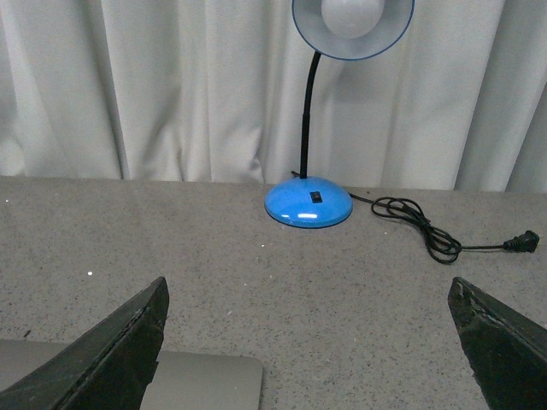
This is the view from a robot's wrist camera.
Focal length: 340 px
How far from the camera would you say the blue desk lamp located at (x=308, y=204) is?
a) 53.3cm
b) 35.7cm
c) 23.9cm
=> a
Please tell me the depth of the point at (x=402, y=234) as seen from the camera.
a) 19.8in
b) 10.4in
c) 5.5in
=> a
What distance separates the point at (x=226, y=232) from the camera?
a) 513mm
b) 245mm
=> a
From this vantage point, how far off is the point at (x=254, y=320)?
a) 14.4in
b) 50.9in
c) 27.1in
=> a
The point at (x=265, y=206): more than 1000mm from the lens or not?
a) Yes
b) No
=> b
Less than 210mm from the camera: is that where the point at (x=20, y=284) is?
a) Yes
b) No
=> b
